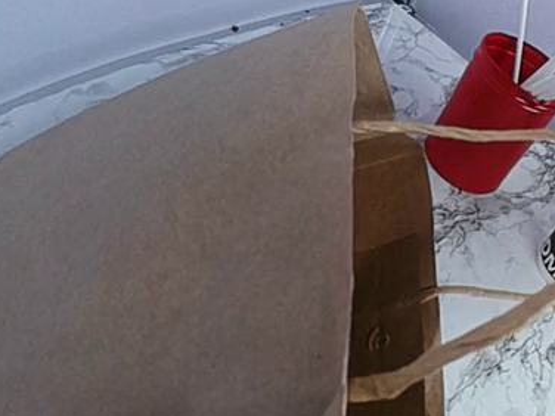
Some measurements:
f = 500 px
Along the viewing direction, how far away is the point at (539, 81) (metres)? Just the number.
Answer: 0.407
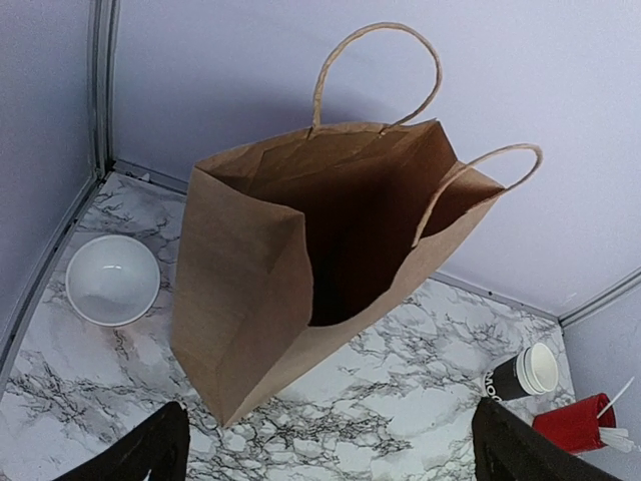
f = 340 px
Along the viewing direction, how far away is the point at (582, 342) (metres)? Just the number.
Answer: 0.749
